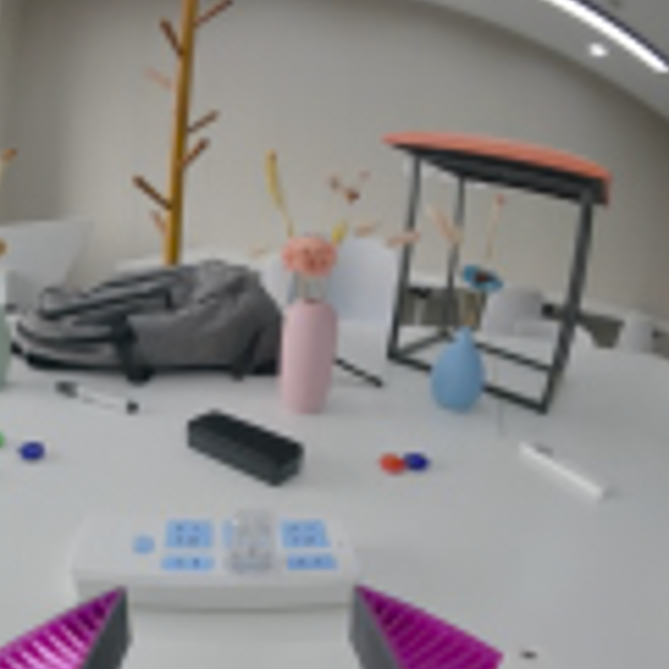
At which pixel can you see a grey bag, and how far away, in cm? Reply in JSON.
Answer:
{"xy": [140, 317], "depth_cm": 72.3}

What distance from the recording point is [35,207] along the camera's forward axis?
2482mm

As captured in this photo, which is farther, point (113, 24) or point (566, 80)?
point (566, 80)

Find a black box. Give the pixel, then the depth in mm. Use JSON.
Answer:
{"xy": [246, 445], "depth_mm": 497}

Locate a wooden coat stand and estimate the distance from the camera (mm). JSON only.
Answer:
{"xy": [185, 102], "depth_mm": 1187}

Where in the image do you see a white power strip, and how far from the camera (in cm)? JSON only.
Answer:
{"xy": [240, 555], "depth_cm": 30.7}

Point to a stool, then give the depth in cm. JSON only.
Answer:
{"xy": [505, 157], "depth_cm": 75.9}

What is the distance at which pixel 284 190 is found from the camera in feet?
9.210

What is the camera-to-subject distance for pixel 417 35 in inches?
105.26

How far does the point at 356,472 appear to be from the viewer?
53.5 centimetres

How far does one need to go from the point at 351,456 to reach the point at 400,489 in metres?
0.085

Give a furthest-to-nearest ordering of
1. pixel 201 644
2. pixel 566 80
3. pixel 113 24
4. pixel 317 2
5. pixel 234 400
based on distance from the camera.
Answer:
pixel 566 80
pixel 317 2
pixel 113 24
pixel 234 400
pixel 201 644

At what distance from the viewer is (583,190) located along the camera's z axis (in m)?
0.749

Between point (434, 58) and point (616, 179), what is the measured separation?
1.743 meters

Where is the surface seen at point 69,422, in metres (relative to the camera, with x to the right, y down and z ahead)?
(-0.337, 0.106, 0.546)

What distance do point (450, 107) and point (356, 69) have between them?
643 millimetres

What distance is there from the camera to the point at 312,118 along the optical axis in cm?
271.7

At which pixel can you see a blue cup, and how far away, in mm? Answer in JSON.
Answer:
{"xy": [461, 367], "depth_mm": 757}

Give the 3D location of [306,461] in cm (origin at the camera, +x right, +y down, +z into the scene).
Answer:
(-3.0, 14.6, 54.6)

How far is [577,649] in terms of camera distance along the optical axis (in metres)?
0.286

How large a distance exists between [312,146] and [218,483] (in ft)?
8.641

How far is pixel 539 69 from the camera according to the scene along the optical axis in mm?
2874

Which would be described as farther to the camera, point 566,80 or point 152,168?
point 566,80
